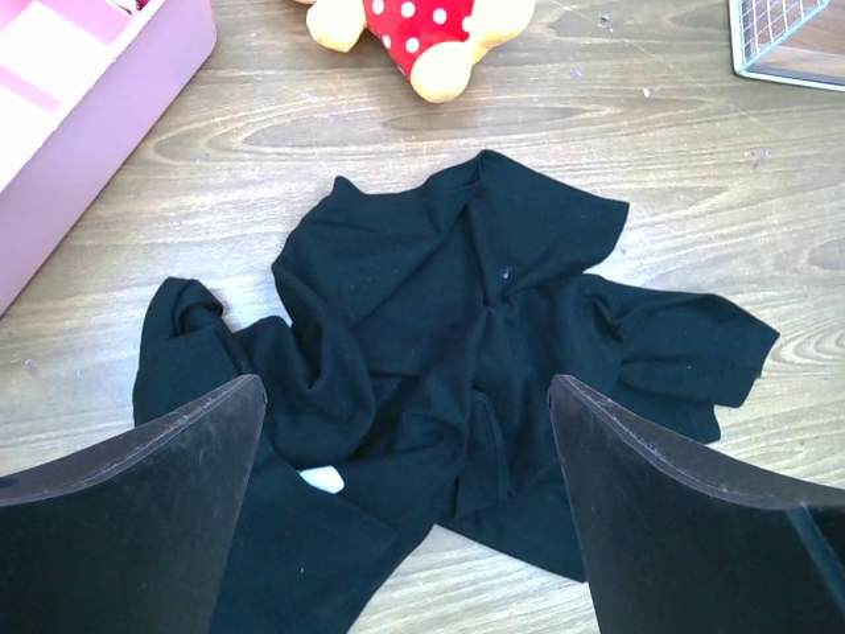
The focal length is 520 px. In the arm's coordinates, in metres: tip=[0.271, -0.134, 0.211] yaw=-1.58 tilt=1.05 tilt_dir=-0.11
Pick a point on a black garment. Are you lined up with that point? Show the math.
Black garment: pixel (439, 300)
Going straight down, the gripper lands at: (369, 398)
Offset right in the image ≈ 0.046 m
Offset up in the image ≈ 0.065 m
Image right, in the arm's axes = (cos(yaw), sin(yaw)) = (cos(-1.58), sin(-1.58)) = (-0.009, -1.000)
Image up, in the arm's axes = (-sin(yaw), cos(yaw)) = (1.000, -0.009)
Move = offset right × image right + offset up × image up = 0.046 × (-0.009, -1.000) + 0.065 × (1.000, -0.009) = (0.065, -0.047) m
Goal = tip + move = (0.271, -0.134) + (0.065, -0.047) = (0.336, -0.181) m
Distance to move = √(0.065² + (-0.047)²) = 0.080 m
Lined up (within 0.02 m)? 0.080 ≥ 0.02, so no
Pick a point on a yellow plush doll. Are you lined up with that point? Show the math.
Yellow plush doll: pixel (436, 40)
Going straight down, the gripper lands at: (369, 398)
Offset right in the image ≈ 0.036 m
Offset up in the image ≈ 0.222 m
Image right, in the arm's axes = (cos(yaw), sin(yaw)) = (cos(-1.58), sin(-1.58)) = (-0.009, -1.000)
Image up, in the arm's axes = (-sin(yaw), cos(yaw)) = (1.000, -0.009)
Move = offset right × image right + offset up × image up = 0.036 × (-0.009, -1.000) + 0.222 × (1.000, -0.009) = (0.222, -0.038) m
Goal = tip + move = (0.271, -0.134) + (0.222, -0.038) = (0.493, -0.172) m
Distance to move = √(0.222² + (-0.038)²) = 0.225 m
Lined up (within 0.02 m)? 0.225 ≥ 0.02, so no
